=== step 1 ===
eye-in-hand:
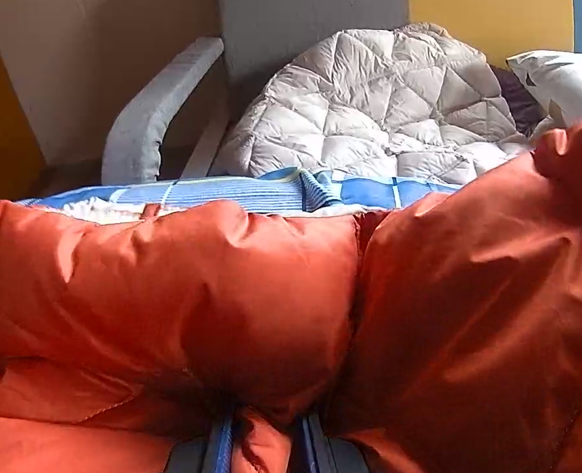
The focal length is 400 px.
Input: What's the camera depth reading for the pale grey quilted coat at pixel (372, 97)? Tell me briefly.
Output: The depth is 0.600 m.
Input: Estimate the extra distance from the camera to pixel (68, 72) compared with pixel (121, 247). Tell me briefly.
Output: 1.059 m.
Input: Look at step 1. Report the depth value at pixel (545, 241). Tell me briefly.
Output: Depth: 0.094 m.
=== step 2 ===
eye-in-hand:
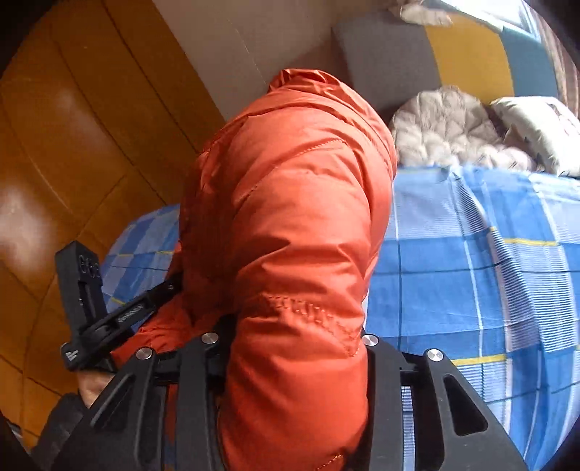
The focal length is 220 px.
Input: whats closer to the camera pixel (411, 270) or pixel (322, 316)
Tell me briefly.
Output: Pixel (322, 316), by the look of it.
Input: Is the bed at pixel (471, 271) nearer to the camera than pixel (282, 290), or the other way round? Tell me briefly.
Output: Pixel (282, 290), by the look of it.
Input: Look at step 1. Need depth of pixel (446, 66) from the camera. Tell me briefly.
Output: I'd estimate 0.600 m.
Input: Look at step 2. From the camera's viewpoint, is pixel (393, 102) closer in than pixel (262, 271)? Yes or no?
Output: no
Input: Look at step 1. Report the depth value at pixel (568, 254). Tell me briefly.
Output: It's 0.091 m away.
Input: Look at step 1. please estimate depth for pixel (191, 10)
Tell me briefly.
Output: 1.025 m from the camera.
